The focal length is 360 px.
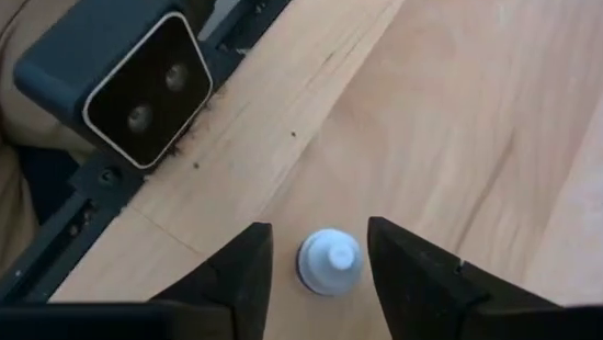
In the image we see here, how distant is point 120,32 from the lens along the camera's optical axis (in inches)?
3.67

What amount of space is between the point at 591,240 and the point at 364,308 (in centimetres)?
9.0

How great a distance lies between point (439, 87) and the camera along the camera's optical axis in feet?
0.506

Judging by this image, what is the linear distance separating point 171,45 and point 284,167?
2.34 inches

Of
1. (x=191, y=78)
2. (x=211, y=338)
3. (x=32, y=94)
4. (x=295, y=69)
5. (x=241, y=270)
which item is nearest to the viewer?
(x=211, y=338)

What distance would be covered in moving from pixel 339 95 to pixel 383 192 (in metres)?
0.044

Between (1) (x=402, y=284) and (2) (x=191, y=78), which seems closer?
(1) (x=402, y=284)

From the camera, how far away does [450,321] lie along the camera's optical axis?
2.54 inches

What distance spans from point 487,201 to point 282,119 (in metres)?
0.086

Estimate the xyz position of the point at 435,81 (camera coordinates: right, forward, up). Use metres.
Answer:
(0.057, 0.155, 0.038)

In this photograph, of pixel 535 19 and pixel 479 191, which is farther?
pixel 535 19

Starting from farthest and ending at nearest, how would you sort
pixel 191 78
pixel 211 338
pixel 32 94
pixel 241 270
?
pixel 191 78
pixel 32 94
pixel 241 270
pixel 211 338

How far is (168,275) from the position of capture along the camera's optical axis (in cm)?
12.4

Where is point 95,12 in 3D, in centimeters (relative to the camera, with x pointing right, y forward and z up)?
(-5.6, 9.5, 4.3)

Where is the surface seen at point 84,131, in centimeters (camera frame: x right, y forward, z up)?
(-5.9, 9.4, 1.1)

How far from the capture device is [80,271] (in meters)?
0.123

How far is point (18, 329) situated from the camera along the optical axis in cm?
3.5

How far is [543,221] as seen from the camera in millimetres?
138

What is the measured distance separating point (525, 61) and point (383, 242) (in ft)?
0.399

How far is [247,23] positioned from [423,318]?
0.139 metres

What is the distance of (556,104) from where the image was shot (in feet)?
0.506

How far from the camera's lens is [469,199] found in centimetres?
13.9

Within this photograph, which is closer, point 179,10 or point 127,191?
point 179,10
